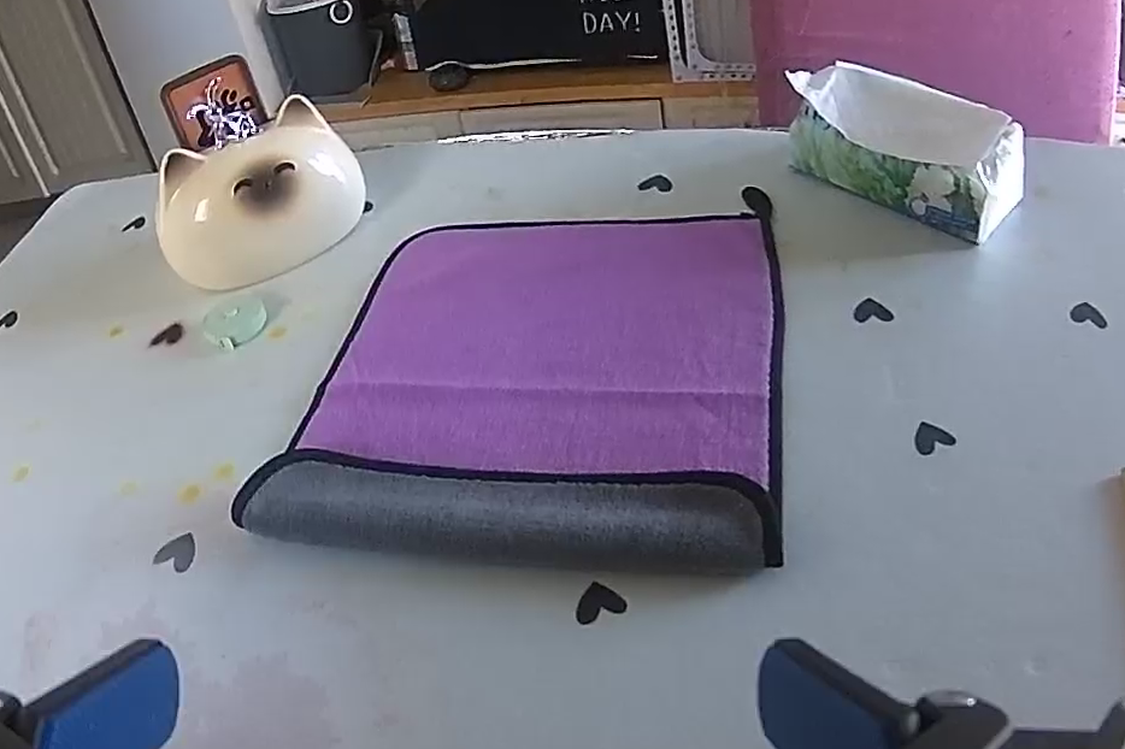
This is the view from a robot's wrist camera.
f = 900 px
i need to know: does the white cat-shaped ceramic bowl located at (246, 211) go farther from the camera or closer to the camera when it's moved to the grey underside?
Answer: closer
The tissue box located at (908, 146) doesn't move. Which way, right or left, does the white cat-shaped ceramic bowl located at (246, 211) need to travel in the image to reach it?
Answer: right
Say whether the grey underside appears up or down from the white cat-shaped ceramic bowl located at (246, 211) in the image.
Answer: down
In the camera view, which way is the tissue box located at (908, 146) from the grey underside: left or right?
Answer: right
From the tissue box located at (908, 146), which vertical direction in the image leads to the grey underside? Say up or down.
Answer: down
